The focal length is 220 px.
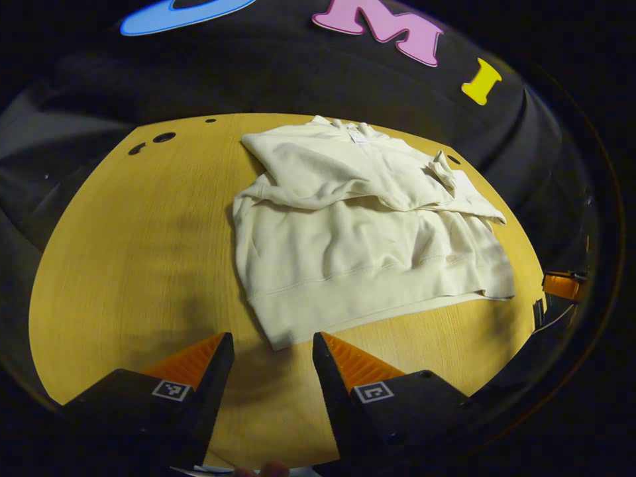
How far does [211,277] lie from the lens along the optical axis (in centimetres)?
18.6

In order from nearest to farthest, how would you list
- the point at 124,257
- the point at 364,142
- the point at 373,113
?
the point at 124,257 < the point at 364,142 < the point at 373,113

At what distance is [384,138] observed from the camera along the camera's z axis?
44.6 cm

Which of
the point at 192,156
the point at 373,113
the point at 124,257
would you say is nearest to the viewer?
the point at 124,257

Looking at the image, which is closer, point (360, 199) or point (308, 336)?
point (308, 336)

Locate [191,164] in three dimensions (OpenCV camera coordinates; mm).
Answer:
(-205, -145, 291)

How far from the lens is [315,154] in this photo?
294 millimetres

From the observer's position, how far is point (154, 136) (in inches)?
13.30

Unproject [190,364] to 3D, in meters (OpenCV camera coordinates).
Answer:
(-0.062, 0.075, 0.076)

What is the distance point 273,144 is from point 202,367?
1.199 feet

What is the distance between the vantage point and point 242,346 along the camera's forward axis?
0.153 metres

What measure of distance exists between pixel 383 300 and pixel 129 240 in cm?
30.3

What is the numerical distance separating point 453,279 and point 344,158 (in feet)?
0.880

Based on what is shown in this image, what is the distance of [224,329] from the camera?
0.159 metres

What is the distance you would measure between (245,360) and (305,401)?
7.1cm

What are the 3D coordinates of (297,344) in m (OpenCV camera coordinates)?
(-0.014, 0.105, 0.164)

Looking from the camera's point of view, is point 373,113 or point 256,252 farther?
point 373,113

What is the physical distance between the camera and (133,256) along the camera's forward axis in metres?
0.173

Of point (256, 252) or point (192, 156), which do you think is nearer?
point (256, 252)

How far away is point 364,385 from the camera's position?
69 mm

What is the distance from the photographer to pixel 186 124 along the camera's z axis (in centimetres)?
38.5

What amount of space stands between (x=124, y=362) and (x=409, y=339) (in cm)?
29.1

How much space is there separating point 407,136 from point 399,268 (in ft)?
1.842
